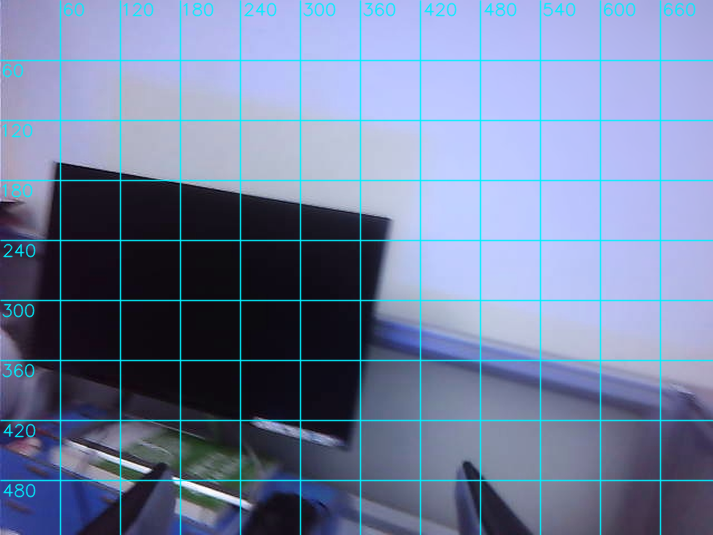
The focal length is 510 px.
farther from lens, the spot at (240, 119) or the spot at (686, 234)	The spot at (240, 119)
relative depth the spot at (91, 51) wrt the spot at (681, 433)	29 cm
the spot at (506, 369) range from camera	71 cm
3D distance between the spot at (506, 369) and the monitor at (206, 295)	44 cm
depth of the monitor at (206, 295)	73 cm
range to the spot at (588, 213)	71 cm
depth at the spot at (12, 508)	60 cm
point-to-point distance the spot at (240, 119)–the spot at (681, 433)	77 cm
